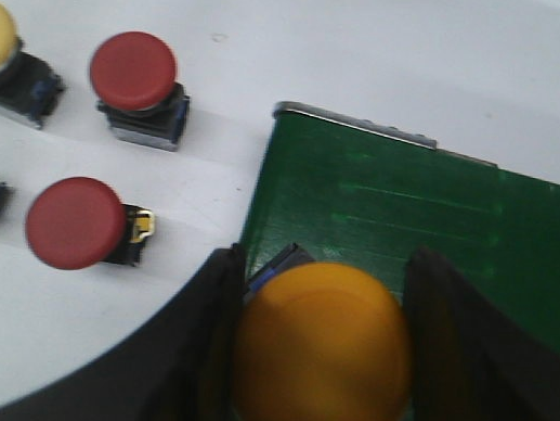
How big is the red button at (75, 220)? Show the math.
Actual span: about 3.7 cm
Opposite edges: (75, 177), (75, 268)
Span in pixels = 268 - 177 = 91 px
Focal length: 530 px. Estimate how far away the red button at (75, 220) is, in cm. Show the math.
Distance from the camera = focal length * actual span / span in pixels = 530 * 3.7 / 91 = 21.5 cm
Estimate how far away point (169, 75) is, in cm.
24.2
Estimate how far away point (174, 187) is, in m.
0.302
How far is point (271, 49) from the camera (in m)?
0.335
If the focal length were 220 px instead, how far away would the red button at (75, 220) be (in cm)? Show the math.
Distance from the camera = focal length * actual span / span in pixels = 220 * 3.7 / 91 = 8.9 cm
